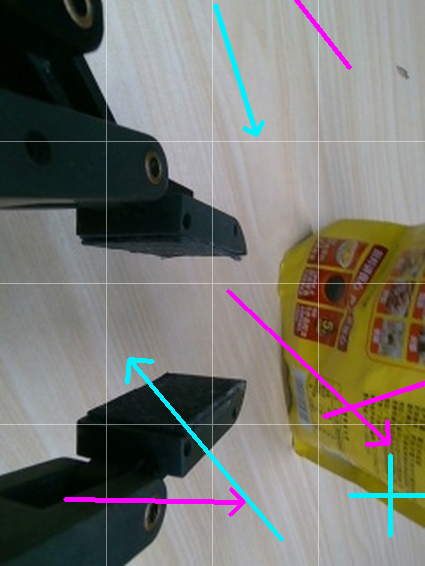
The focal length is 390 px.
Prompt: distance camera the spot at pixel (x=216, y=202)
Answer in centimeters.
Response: 17.3

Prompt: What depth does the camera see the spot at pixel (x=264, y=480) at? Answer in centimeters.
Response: 21.2

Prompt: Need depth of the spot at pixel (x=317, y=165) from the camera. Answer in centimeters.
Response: 21.0

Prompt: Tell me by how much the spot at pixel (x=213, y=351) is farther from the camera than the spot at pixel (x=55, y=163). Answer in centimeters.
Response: 12.9

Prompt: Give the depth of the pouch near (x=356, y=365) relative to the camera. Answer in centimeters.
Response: 16.0

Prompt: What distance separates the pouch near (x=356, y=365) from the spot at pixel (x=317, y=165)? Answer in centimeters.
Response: 11.1

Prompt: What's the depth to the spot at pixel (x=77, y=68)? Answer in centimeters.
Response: 6.5

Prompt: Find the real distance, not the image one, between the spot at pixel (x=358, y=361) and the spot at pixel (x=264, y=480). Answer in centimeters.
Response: 9.9

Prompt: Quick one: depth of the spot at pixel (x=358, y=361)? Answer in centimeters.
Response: 15.9

